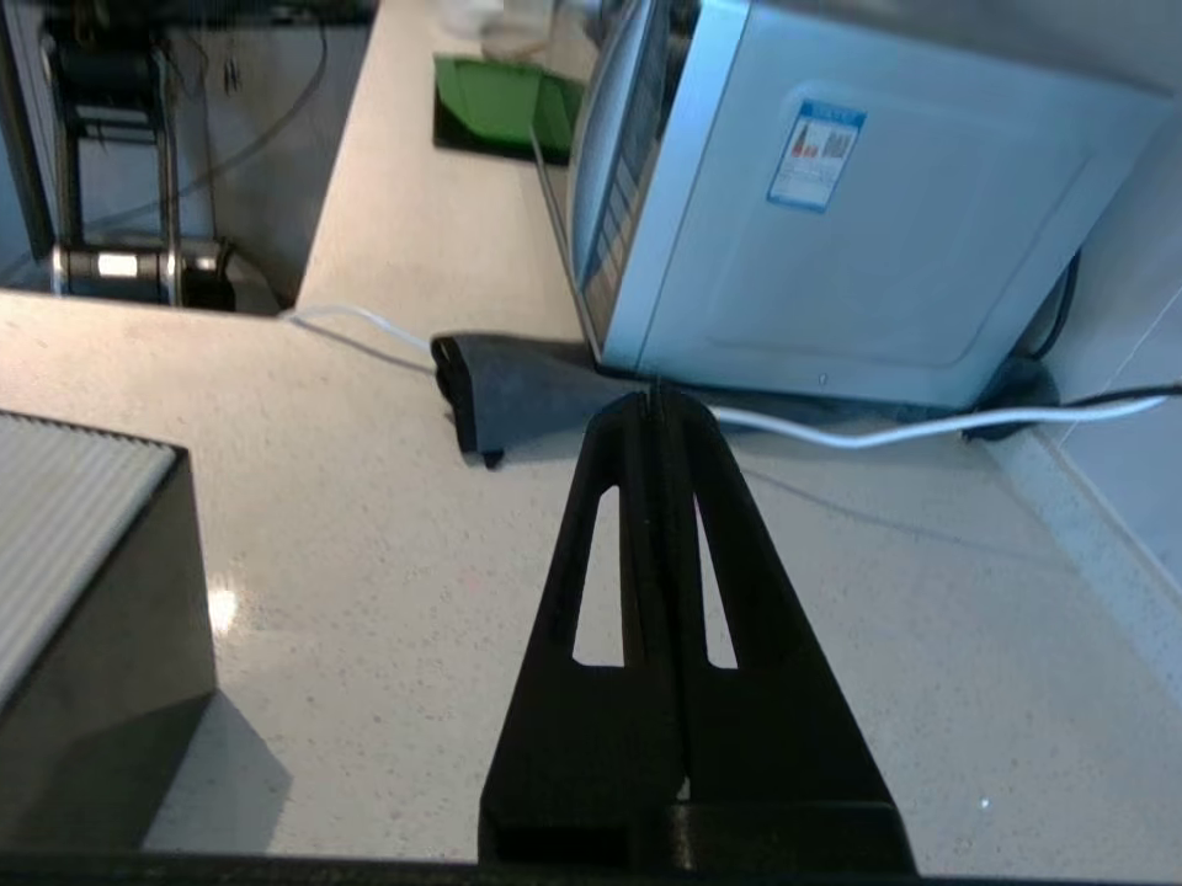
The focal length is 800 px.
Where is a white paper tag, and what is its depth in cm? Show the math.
Position in the image: (825, 131)
Edge pixels: (796, 205), (835, 106)
Size in the image = √((835 − 796)² + (205 − 106)²) = 106 px
Real size ≈ 6.3 cm
Depth = focal length × real size / size in the image = 800 × 6.3 / 106 = 47.5 cm
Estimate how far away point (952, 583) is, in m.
0.532
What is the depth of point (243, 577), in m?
0.420
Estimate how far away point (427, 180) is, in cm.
82.3
